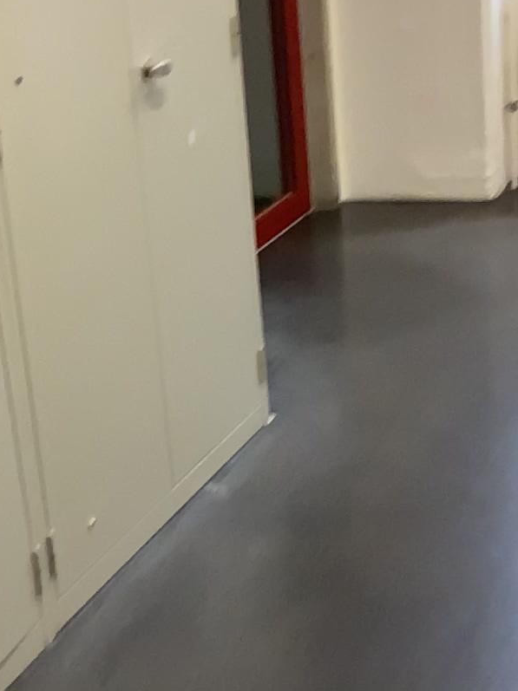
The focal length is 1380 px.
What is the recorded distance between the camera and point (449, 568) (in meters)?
2.73

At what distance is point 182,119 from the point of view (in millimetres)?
2886

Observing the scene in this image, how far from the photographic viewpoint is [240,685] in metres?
2.40

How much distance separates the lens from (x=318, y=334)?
156 inches

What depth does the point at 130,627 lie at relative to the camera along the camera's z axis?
2586 mm

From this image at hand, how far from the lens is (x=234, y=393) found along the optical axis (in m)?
3.26

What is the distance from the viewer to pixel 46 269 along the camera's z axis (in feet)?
8.09

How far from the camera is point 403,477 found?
3112mm

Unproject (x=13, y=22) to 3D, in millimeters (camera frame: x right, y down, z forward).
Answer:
(-416, -550, 2299)

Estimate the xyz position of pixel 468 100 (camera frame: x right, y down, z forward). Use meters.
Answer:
(0.75, -0.88, 4.98)

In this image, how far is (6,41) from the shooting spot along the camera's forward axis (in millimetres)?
2286
